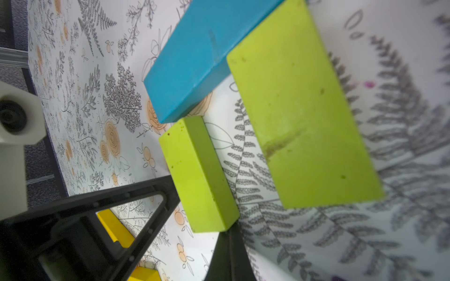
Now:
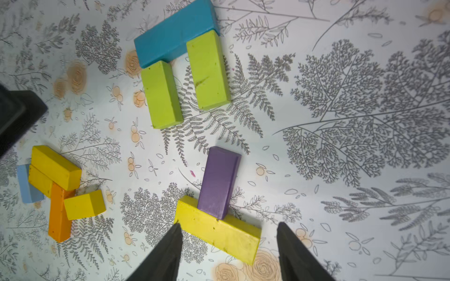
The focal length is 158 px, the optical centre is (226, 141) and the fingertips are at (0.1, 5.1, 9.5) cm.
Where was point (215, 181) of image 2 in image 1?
out of view
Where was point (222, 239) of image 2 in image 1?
out of view
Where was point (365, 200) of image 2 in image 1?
out of view
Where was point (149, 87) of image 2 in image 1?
[174, 165]
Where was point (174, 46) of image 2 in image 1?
[205, 72]
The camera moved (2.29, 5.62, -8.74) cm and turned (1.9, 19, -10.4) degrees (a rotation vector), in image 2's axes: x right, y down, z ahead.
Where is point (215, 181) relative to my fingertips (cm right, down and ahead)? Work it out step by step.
Same point in image 1: out of view, so can't triangulate
Depth by eye ≈ 15.2 cm
Right of the camera ≈ -1.1 cm
Down from the camera ≈ 3.6 cm
Offset = (right, down, depth) - fingertips = (-1.1, 3.6, 15.2) - (0.1, 5.1, 9.5) = (-1.2, -1.5, 5.7) cm
Between the fingers? no
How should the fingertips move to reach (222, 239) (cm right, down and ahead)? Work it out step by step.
Same point in image 1: out of view, so can't triangulate
Depth by eye ≈ 15.4 cm
Right of the camera ≈ -0.4 cm
Down from the camera ≈ 8.9 cm
Offset = (right, down, depth) - fingertips = (-0.4, 8.9, 15.4) - (0.1, 5.1, 9.5) = (-0.5, 3.8, 5.9) cm
Between the fingers? no
